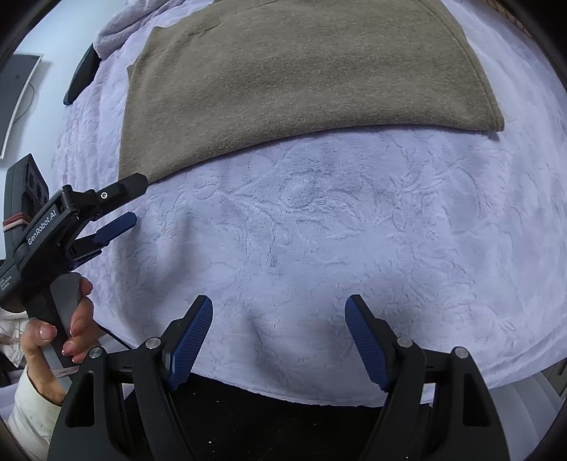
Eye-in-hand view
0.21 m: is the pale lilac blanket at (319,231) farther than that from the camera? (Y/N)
N

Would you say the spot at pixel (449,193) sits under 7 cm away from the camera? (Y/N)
N

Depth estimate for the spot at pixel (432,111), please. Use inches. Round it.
I'd say 4 in.

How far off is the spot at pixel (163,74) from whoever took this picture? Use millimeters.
It's 183 mm away.

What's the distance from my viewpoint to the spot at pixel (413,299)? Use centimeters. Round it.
13 cm.

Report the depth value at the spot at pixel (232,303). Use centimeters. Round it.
It's roughly 18 cm from the lens.

